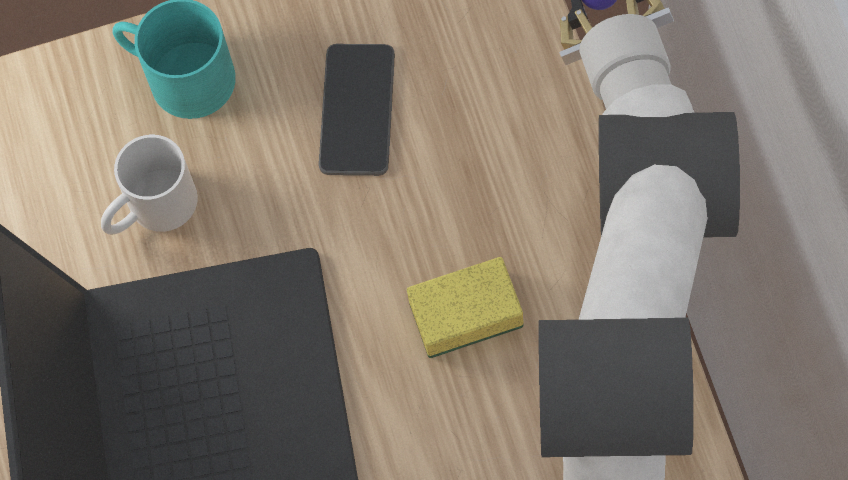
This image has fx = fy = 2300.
Query: Can you measure the spot at 203,82 to the sponge at 465,307?
Result: 0.4 m
Query: Give the depth of the phone at 357,109 relative to the camera.
Result: 2.3 m
Query: how far away is the mug at 152,186 from the camera in this shot
Result: 2.3 m
